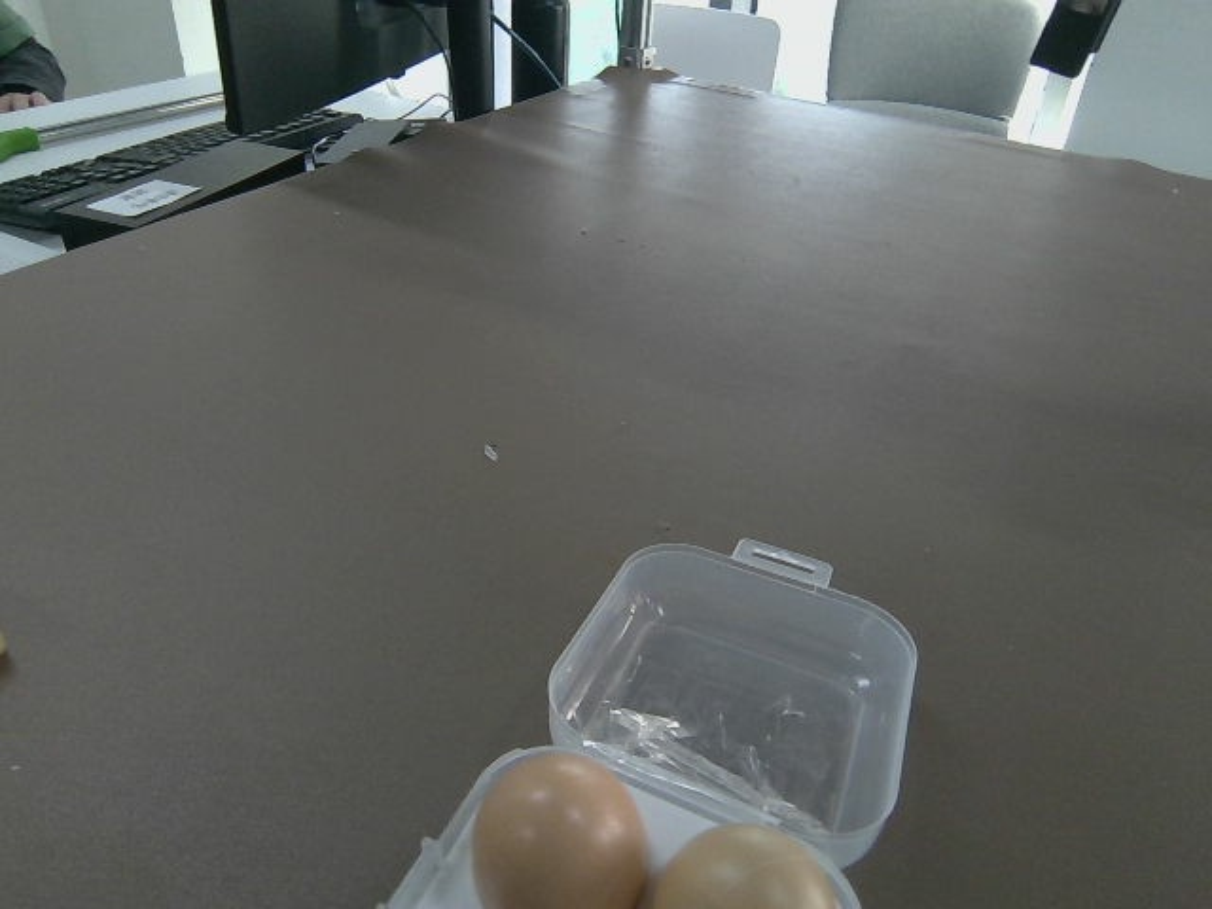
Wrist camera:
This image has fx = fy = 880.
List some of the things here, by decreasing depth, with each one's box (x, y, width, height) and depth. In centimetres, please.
- black keyboard: [0, 110, 362, 121], 81.2 cm
- black computer monitor: [212, 0, 235, 134], 70.2 cm
- clear plastic box: [549, 540, 368, 327], 30.4 cm
- orange ball: [472, 752, 176, 157], 19.4 cm
- orange ball: [653, 824, 184, 85], 18.8 cm

